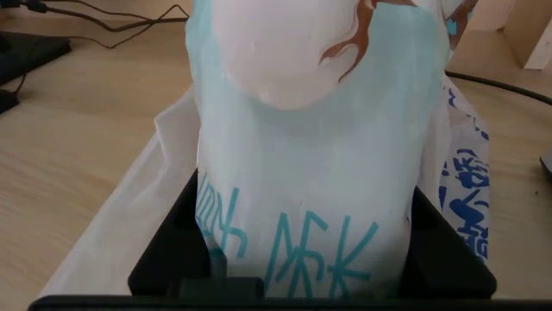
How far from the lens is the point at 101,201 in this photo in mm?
282

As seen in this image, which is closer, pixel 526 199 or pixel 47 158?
pixel 526 199

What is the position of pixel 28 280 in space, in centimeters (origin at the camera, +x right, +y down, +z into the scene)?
(-20.0, 10.2, 23.1)

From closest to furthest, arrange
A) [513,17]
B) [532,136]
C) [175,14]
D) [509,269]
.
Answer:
[509,269]
[532,136]
[513,17]
[175,14]

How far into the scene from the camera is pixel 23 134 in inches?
15.15

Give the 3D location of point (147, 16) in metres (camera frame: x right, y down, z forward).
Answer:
(-0.254, -0.280, 0.570)

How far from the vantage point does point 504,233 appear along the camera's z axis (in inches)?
8.48

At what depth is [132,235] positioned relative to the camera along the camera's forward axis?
0.795ft

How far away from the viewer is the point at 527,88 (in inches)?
12.74

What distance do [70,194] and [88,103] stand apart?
0.191m

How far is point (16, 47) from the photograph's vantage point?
20.64 inches

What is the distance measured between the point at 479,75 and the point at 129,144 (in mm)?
438

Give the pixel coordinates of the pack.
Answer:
(311,148)

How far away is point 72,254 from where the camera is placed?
0.238 m

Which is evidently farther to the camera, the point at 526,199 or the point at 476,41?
the point at 476,41

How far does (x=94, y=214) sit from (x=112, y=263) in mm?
67

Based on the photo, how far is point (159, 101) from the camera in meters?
0.405

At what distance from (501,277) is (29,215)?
1.340ft
